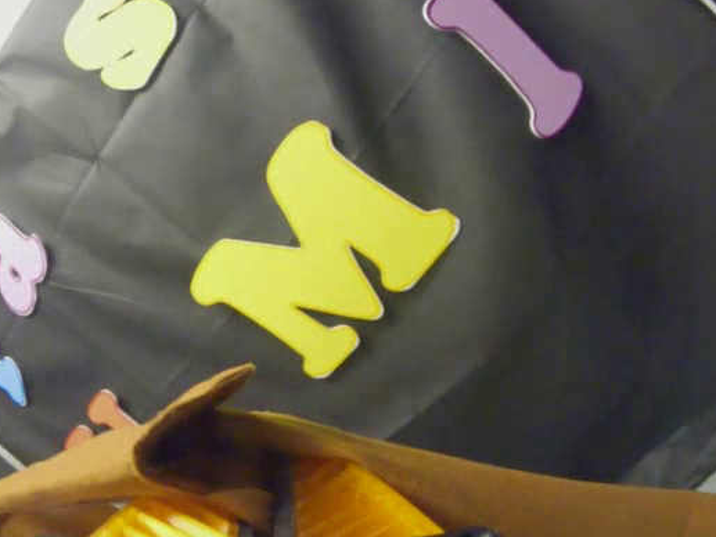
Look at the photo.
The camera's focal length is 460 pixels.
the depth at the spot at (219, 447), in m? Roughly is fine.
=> It's 0.12 m away.
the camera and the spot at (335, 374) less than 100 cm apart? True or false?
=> True.
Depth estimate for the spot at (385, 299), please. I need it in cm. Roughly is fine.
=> 65 cm, roughly.
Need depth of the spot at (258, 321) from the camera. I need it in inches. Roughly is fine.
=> 26 in.
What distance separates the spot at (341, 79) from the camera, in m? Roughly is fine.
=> That's 0.59 m.
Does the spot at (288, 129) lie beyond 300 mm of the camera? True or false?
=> True.
